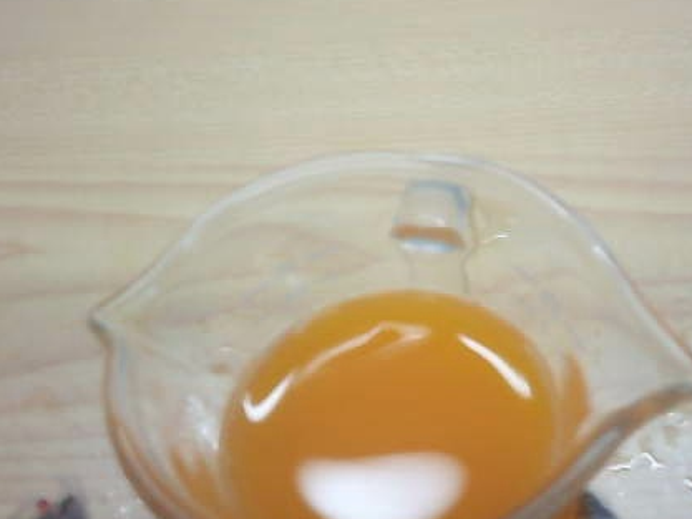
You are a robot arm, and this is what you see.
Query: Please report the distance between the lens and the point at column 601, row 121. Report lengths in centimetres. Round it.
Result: 20 centimetres
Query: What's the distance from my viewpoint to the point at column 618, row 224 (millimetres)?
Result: 175 millimetres
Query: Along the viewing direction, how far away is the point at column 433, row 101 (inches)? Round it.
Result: 9 inches
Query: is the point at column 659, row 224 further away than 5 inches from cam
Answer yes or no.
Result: yes
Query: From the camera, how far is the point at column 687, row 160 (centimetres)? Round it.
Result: 19 centimetres
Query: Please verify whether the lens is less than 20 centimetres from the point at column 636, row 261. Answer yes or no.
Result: yes
